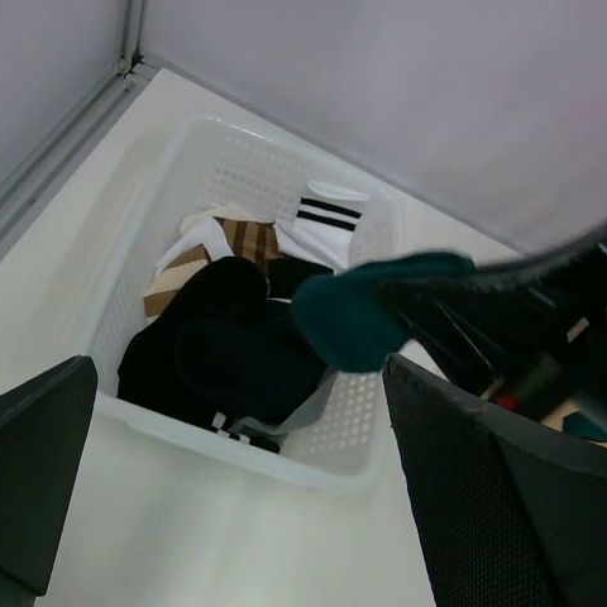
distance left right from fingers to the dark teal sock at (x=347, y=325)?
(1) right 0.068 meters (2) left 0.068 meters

(1) right 0.068 meters

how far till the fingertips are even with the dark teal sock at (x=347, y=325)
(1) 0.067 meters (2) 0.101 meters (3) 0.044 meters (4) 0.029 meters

(2) 0.101 meters

